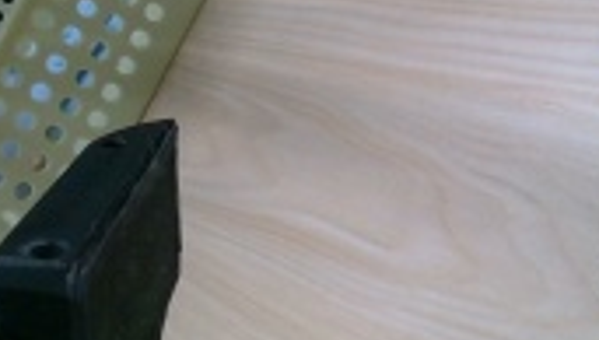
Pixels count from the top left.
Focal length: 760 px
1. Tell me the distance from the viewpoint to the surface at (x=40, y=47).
348 millimetres
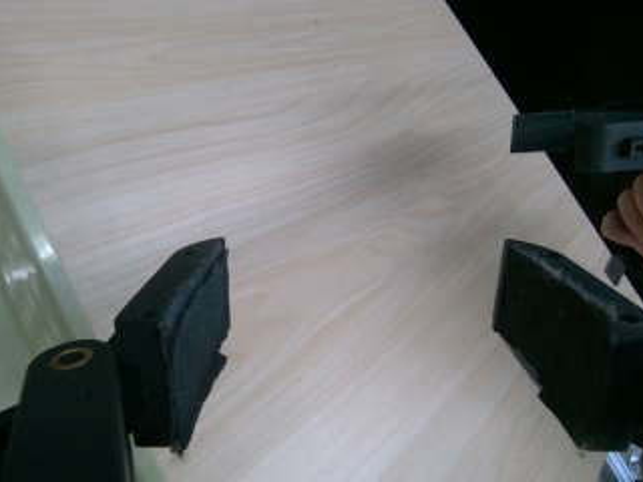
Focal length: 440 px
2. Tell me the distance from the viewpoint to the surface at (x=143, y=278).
218 millimetres
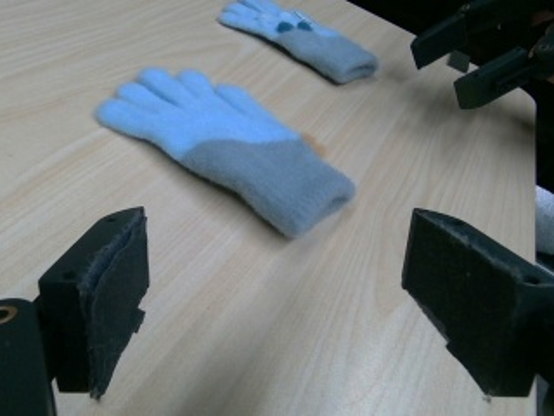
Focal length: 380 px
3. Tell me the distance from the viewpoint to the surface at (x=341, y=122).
257 millimetres
